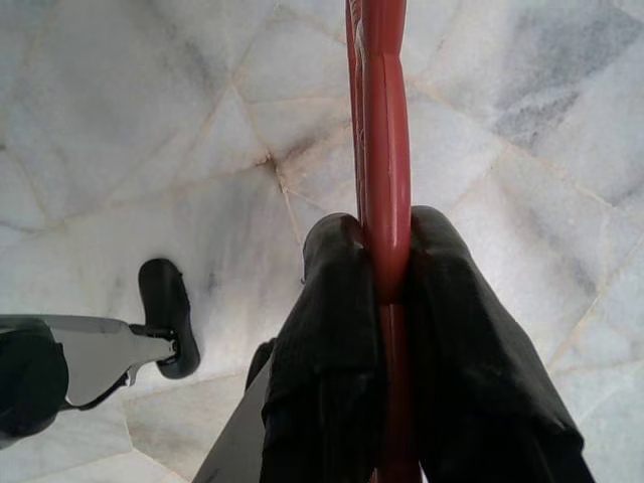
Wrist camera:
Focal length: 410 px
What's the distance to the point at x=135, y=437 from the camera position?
The camera is 67.8 cm from the point at x=135, y=437.

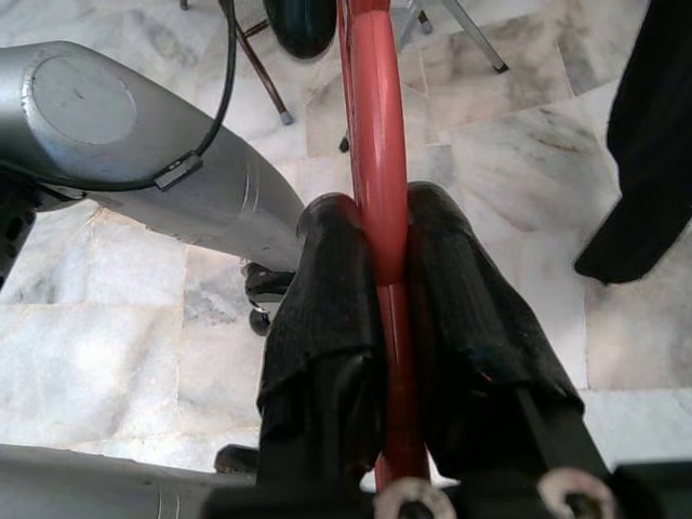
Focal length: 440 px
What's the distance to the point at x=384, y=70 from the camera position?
The camera is 7.7 cm from the point at x=384, y=70.

